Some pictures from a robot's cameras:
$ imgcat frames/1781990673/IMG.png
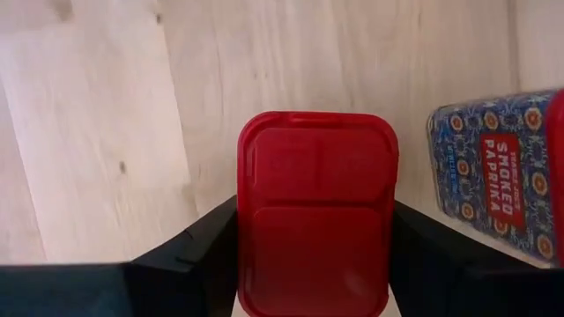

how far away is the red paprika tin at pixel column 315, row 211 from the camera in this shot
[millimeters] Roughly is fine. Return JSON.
{"estimate_mm": 82}
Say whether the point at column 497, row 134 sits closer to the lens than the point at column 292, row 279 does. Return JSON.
{"estimate": false}
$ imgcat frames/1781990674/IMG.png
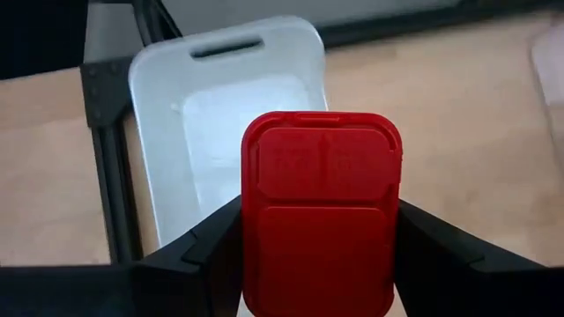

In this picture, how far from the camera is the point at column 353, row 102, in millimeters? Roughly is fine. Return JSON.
{"estimate_mm": 281}
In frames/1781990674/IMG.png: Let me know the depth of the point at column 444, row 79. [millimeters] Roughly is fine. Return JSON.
{"estimate_mm": 283}
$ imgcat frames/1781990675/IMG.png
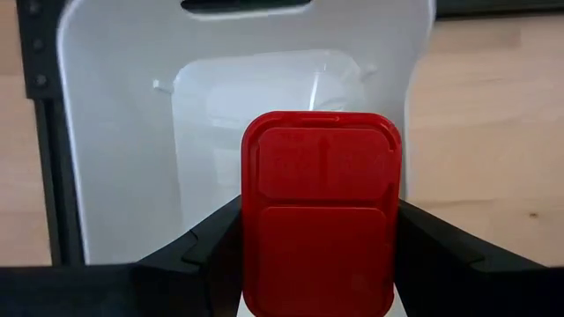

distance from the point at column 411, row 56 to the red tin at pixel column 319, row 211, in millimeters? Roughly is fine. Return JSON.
{"estimate_mm": 78}
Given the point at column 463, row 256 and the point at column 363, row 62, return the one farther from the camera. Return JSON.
{"estimate": "point at column 363, row 62"}
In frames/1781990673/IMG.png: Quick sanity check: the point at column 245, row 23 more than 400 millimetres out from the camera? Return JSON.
{"estimate": false}
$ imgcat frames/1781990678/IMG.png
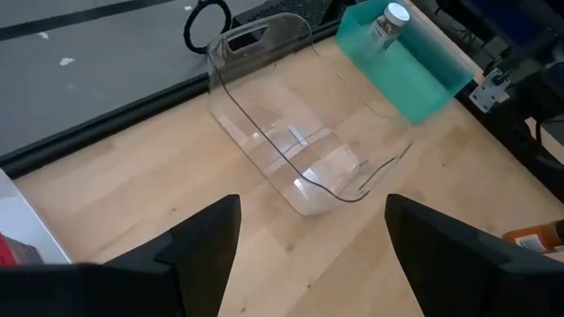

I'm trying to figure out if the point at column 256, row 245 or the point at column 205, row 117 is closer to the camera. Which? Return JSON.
{"estimate": "point at column 256, row 245"}
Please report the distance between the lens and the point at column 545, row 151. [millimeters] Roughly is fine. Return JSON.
{"estimate_mm": 622}
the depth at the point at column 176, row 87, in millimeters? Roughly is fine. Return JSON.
{"estimate_mm": 396}
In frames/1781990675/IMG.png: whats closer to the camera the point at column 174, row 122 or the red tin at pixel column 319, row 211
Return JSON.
{"estimate": "red tin at pixel column 319, row 211"}
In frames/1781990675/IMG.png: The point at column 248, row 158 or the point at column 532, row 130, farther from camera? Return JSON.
{"estimate": "point at column 532, row 130"}
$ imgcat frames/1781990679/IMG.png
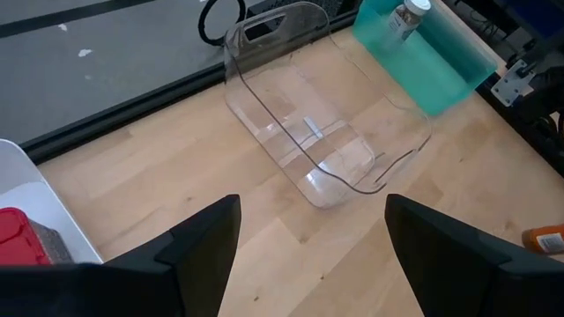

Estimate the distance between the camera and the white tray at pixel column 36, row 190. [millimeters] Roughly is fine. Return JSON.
{"estimate_mm": 299}
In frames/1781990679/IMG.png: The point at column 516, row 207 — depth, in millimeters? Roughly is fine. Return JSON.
{"estimate_mm": 508}
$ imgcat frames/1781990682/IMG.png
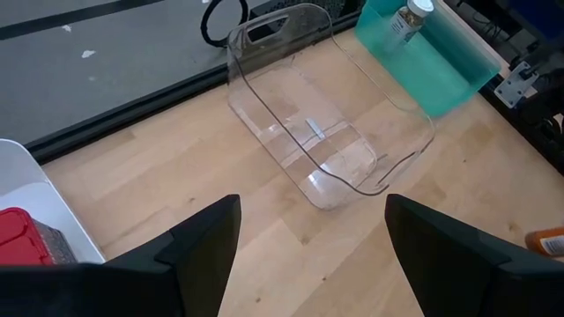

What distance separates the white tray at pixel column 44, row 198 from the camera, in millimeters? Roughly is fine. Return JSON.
{"estimate_mm": 299}
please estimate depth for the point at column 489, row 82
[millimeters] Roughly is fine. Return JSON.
{"estimate_mm": 619}
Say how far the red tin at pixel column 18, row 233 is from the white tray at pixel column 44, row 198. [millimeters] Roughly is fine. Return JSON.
{"estimate_mm": 104}
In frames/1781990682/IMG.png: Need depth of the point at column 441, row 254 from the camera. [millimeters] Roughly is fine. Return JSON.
{"estimate_mm": 73}
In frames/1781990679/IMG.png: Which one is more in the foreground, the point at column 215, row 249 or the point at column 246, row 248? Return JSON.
{"estimate": "point at column 215, row 249"}
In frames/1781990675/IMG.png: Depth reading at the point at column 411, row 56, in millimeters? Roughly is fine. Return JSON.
{"estimate_mm": 114}
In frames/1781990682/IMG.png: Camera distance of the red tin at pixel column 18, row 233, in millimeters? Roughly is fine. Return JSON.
{"estimate_mm": 213}
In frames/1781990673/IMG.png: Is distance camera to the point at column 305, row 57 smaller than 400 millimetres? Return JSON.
{"estimate": true}
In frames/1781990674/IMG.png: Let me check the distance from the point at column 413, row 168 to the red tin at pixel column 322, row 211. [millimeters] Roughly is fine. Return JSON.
{"estimate_mm": 227}
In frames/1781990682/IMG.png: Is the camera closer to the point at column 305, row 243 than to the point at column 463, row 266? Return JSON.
{"estimate": false}
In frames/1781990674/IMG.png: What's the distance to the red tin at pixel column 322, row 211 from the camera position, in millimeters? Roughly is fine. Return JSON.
{"estimate_mm": 81}
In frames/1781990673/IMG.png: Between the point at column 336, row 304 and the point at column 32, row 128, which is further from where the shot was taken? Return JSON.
{"estimate": "point at column 32, row 128"}
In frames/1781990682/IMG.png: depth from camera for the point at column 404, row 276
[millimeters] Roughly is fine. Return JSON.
{"estimate_mm": 386}
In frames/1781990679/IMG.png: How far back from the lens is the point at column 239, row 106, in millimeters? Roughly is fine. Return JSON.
{"estimate_mm": 420}
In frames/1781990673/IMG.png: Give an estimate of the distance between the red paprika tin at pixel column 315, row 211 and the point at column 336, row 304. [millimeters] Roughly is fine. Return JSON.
{"estimate_mm": 29}
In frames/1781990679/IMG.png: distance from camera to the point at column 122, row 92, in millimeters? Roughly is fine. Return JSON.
{"estimate_mm": 1277}
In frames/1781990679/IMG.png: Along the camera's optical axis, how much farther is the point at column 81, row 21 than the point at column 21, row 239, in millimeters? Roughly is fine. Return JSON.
{"estimate_mm": 1151}
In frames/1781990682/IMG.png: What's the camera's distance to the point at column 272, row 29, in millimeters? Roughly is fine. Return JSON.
{"estimate_mm": 386}
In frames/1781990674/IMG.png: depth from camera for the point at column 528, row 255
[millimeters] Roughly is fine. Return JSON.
{"estimate_mm": 270}
